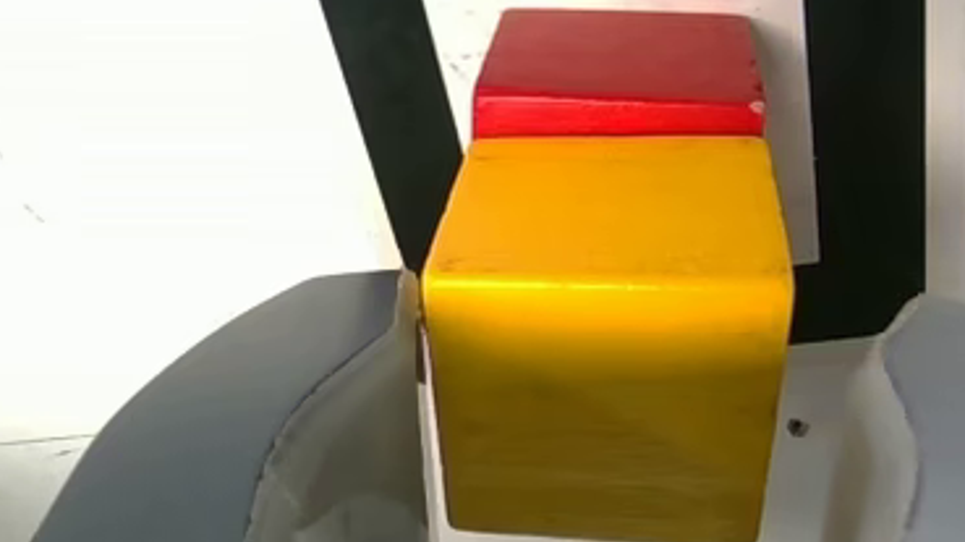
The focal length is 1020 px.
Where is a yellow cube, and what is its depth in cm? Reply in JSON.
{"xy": [610, 276], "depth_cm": 11.2}
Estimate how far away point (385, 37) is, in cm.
18.1
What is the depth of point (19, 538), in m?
0.286
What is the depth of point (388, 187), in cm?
19.9
